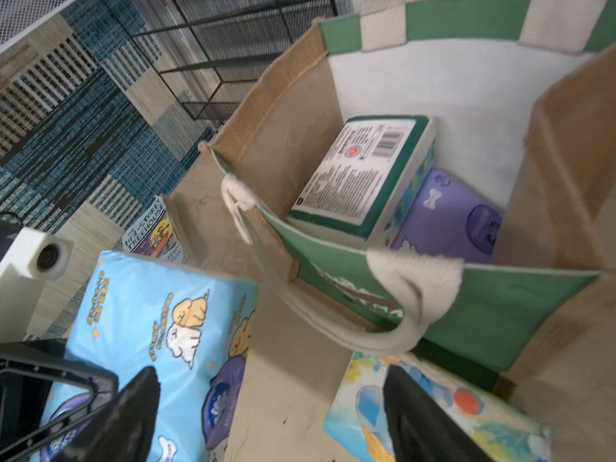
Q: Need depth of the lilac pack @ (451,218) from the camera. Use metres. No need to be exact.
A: The depth is 0.30 metres.
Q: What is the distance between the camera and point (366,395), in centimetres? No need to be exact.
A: 26 centimetres from the camera.
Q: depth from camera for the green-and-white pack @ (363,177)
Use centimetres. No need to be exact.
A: Depth: 27 centimetres.
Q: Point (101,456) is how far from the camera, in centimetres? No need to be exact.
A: Estimated at 6 centimetres.
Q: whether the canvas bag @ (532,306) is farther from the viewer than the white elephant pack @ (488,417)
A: no
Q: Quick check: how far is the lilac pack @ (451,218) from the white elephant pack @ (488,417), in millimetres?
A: Roughly 155 millimetres.
